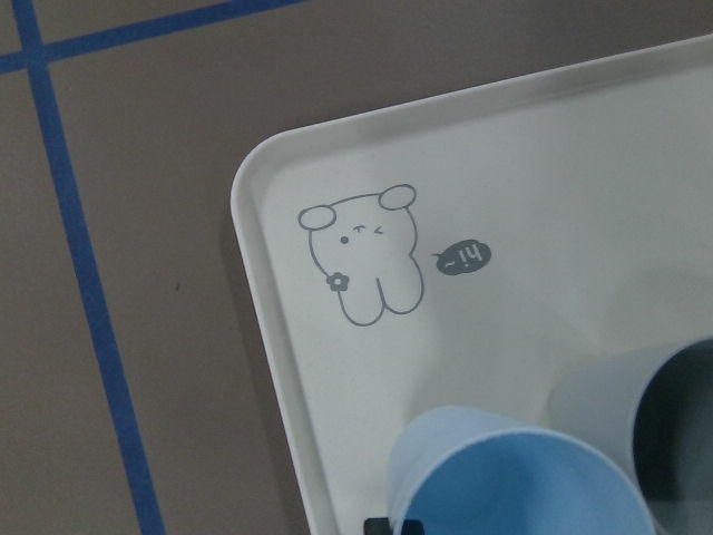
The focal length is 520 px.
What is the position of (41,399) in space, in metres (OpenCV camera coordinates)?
(-0.143, 0.058, 0.234)

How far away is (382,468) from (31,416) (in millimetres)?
161

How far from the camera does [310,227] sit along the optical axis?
25.3 cm

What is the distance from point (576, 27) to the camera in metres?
0.285

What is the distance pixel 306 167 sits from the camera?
0.257 metres

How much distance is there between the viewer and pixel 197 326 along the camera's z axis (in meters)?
0.244

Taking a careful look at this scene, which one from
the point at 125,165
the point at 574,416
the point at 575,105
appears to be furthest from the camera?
the point at 575,105

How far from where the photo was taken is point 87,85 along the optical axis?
25.7cm

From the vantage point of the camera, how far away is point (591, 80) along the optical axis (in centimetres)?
27.6

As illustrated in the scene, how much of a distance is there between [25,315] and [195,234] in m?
0.085

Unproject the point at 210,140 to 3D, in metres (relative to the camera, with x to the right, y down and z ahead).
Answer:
(-0.073, -0.064, 0.258)

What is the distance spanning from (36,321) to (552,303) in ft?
0.808

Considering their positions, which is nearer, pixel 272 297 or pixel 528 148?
pixel 272 297

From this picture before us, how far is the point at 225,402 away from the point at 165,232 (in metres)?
0.086

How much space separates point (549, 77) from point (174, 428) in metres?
0.254

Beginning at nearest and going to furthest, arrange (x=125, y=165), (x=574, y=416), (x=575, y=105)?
(x=574, y=416) < (x=125, y=165) < (x=575, y=105)

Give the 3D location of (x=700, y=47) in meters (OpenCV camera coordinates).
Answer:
(0.187, -0.122, 0.281)

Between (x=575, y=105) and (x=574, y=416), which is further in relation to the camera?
(x=575, y=105)

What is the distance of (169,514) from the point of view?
0.758ft

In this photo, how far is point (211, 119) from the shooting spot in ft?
0.851

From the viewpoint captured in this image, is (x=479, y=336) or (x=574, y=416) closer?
(x=574, y=416)

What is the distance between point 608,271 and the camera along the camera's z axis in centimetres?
26.4

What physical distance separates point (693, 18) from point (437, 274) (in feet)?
0.699
